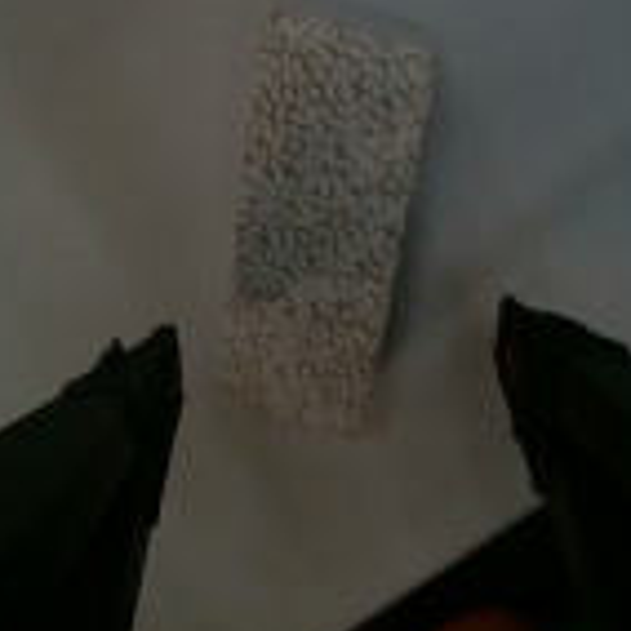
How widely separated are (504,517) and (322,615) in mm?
60

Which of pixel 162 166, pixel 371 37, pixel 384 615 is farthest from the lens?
pixel 384 615

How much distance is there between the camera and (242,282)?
0.538 ft

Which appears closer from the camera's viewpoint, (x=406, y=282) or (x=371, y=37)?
(x=371, y=37)

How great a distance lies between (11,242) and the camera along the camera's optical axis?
0.19m

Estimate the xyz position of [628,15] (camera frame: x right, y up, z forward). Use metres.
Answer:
(0.069, 0.050, 0.153)

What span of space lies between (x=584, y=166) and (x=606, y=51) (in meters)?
0.02

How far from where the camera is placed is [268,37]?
146mm

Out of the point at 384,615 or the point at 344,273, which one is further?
the point at 384,615

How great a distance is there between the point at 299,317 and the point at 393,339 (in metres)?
0.03

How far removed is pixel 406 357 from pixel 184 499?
74 millimetres

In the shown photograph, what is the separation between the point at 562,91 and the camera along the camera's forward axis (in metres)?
0.16

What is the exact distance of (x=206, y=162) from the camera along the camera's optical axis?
17.5 centimetres

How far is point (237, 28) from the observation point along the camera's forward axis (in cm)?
16.4

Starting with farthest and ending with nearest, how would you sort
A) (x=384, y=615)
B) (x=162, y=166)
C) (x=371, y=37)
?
(x=384, y=615) > (x=162, y=166) > (x=371, y=37)

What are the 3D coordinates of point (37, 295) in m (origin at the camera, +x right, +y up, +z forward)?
(-0.078, 0.004, 0.193)

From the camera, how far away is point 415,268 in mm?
177

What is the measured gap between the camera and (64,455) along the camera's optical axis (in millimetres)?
94

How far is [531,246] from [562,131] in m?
0.02

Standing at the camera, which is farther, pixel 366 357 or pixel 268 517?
pixel 268 517

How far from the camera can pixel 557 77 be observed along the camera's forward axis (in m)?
0.16

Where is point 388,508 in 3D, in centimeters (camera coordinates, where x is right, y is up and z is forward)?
(2.1, -4.1, 20.1)

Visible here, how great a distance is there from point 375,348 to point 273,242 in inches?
1.19
